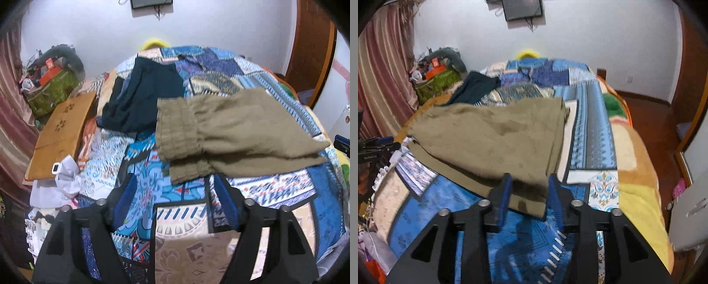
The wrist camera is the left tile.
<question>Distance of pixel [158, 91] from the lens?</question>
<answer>Around 42.3 cm.</answer>
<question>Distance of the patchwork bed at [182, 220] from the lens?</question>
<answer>Around 12.8 cm.</answer>
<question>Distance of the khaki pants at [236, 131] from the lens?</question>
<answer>Around 14.9 cm.</answer>
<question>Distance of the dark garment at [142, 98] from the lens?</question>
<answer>Around 39.7 cm.</answer>
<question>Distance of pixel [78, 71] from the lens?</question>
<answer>Around 111.3 cm.</answer>
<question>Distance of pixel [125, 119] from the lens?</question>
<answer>Around 35.5 cm.</answer>
